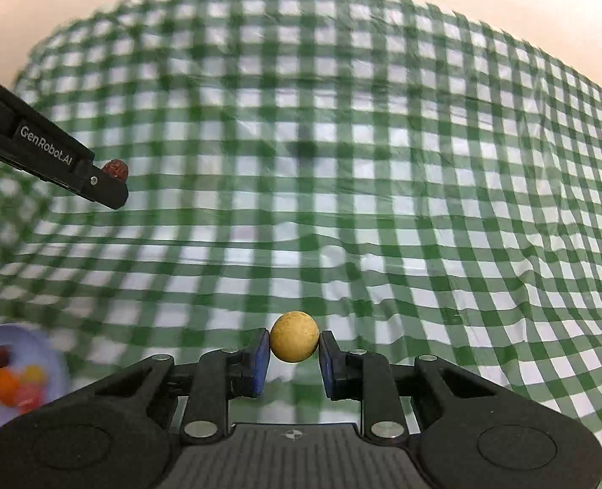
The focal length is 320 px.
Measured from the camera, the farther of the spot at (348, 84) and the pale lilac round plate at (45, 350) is the spot at (348, 84).
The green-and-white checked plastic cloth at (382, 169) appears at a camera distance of 47.8 centimeters.
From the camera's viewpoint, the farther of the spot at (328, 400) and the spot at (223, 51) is the spot at (223, 51).
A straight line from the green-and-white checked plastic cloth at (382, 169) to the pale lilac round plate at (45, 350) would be 50.1 centimeters long.
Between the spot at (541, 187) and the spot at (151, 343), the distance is 65.3 centimeters.
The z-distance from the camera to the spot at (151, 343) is 27.2 centimeters.
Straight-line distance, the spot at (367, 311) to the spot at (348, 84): 35.8 centimeters.
